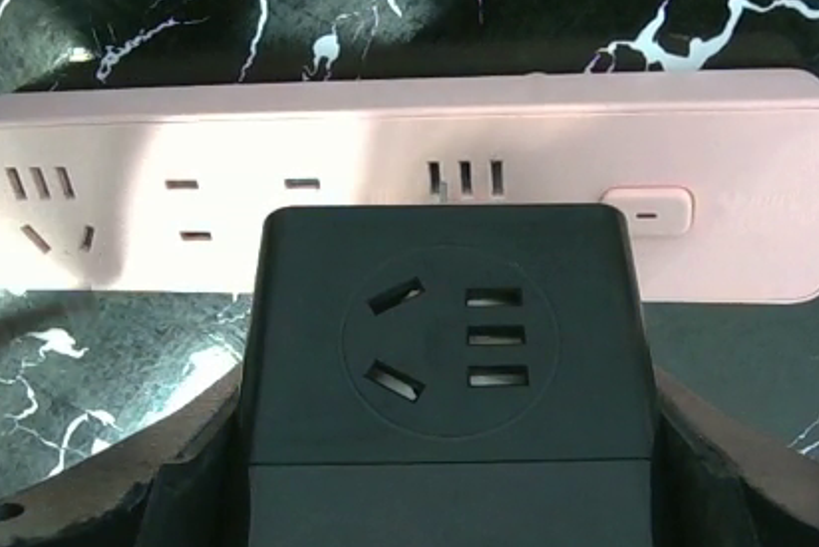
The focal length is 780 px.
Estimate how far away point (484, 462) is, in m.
0.100
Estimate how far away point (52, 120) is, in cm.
17.0
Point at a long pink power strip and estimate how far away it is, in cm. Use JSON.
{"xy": [76, 187], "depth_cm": 17.4}
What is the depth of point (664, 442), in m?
0.103
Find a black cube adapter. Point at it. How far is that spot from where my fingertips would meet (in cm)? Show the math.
Where the fingertips would meet: pixel (447, 362), depth ≈ 14.9 cm
Black cube adapter: pixel (452, 492), depth ≈ 9.9 cm
Ahead = object depth - fingertip depth = 9.9 - 14.9 = -5.0 cm
Right of the fingertips ≈ 0.1 cm
Down from the fingertips ≈ 1.0 cm
Total distance = sqrt(ahead^2 + right^2 + down^2) = sqrt((-5.0)^2 + 0.1^2 + 1.0^2) = 5.1 cm
